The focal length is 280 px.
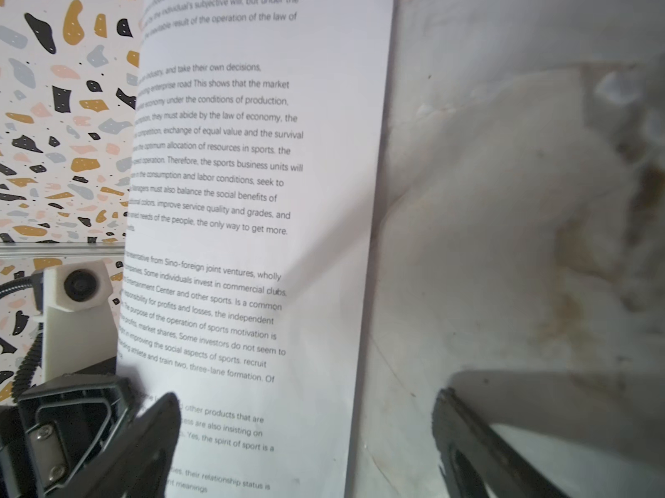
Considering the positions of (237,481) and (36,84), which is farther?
(36,84)

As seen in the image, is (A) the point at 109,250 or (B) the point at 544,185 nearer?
(B) the point at 544,185

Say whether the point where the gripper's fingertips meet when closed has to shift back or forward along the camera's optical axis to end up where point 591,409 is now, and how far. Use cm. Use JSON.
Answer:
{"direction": "back", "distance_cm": 2.3}

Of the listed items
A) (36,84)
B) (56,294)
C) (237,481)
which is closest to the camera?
(237,481)

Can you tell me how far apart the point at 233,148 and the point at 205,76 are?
36 millimetres

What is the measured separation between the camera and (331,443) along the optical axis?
0.419ft

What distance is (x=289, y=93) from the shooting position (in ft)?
0.399

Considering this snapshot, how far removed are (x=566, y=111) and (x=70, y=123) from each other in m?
0.708

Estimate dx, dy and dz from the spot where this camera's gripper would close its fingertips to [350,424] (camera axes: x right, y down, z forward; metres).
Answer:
(0.017, 0.024, 0.032)

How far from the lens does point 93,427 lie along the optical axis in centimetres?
15.1

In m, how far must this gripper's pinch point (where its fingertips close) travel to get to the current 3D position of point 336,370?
0.035

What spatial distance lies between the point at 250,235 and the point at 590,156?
0.115 m

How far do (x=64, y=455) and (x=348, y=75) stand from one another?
0.237m

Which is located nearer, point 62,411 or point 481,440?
point 481,440

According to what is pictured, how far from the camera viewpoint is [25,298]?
69.6 cm

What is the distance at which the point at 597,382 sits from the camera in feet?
0.231

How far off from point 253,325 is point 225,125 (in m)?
0.089

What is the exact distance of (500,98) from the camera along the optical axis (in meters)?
0.087

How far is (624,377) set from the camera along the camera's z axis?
0.067 metres

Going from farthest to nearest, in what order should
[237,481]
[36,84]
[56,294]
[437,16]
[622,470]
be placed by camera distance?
[36,84]
[56,294]
[237,481]
[437,16]
[622,470]

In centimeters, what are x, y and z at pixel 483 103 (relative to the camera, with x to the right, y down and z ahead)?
(4.6, -4.2, 9.0)

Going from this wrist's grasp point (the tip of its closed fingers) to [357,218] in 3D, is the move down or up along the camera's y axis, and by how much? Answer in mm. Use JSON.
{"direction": "up", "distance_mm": 62}

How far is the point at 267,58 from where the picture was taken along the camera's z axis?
0.122 meters

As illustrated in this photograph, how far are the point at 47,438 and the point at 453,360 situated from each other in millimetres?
213

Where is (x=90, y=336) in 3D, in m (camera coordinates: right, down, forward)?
(-0.178, 0.060, 0.190)

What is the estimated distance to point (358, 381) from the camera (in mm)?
133

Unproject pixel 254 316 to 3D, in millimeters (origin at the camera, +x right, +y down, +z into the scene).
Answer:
(-37, 30, 129)
